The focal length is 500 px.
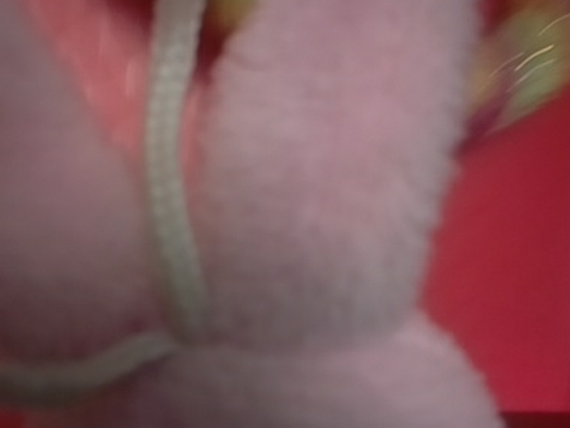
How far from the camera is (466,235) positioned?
11.8cm

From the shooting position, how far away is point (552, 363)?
0.420 ft

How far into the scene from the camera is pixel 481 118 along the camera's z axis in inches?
3.93

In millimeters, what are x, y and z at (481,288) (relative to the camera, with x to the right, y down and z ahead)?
(46, 17, 120)

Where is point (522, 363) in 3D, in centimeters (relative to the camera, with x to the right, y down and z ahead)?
(6.0, 3.7, 12.4)

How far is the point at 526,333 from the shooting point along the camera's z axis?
12.5cm

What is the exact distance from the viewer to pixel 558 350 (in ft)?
0.423

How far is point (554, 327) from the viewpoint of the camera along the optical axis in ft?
0.421

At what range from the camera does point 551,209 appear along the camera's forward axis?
12.9 cm

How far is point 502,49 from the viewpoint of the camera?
10.4 centimetres

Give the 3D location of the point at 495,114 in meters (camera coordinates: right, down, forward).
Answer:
(0.040, -0.019, 0.101)

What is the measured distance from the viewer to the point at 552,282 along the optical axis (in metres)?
0.128
